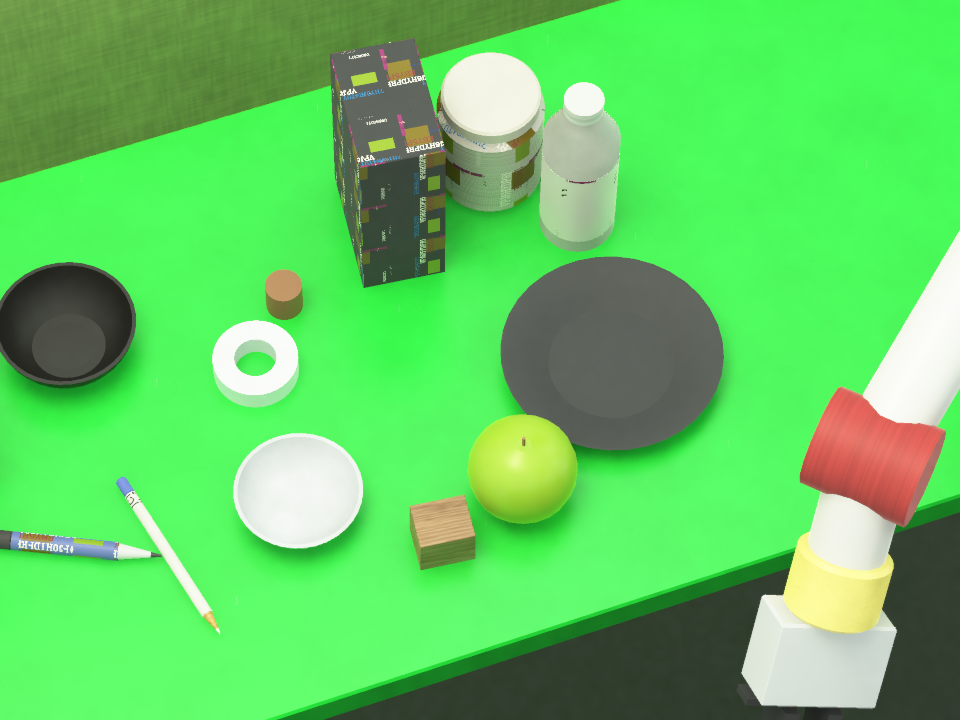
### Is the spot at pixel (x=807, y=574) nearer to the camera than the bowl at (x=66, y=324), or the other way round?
spot at pixel (x=807, y=574)

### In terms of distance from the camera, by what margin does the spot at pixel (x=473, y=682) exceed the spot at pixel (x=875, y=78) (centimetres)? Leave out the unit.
57

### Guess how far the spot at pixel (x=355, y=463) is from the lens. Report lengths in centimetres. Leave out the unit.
280

